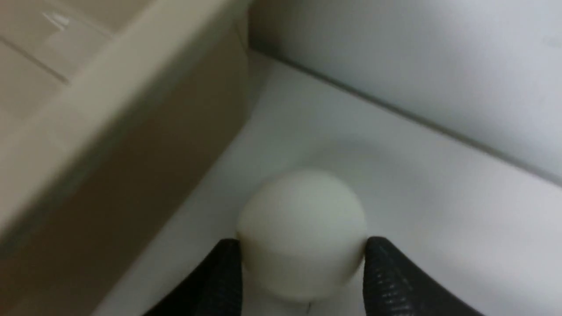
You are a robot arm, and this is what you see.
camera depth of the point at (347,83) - 17 centimetres
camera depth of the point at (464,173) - 14 centimetres
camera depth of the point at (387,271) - 9 centimetres
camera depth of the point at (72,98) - 6 centimetres
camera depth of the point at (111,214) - 10 centimetres
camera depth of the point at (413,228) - 13 centimetres
